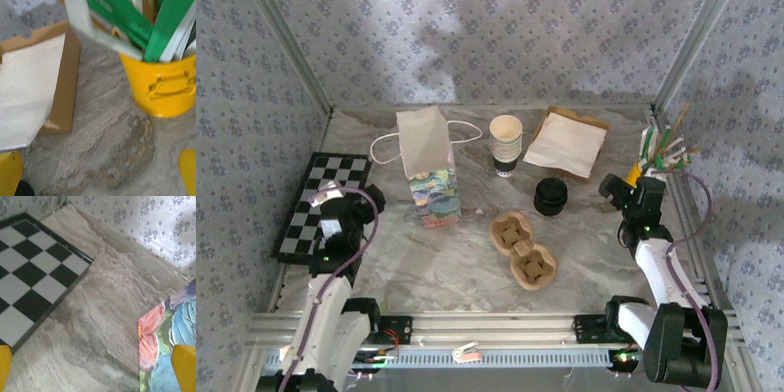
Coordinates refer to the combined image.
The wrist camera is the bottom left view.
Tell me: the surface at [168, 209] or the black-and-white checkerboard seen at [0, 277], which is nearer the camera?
black-and-white checkerboard seen at [0, 277]

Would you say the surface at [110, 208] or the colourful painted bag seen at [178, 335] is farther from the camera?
surface at [110, 208]

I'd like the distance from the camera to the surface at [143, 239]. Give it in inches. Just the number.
21.1

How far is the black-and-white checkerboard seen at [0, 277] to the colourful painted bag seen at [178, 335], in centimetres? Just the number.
26.7

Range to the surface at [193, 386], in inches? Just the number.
3.1

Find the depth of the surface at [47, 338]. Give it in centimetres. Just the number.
24.4

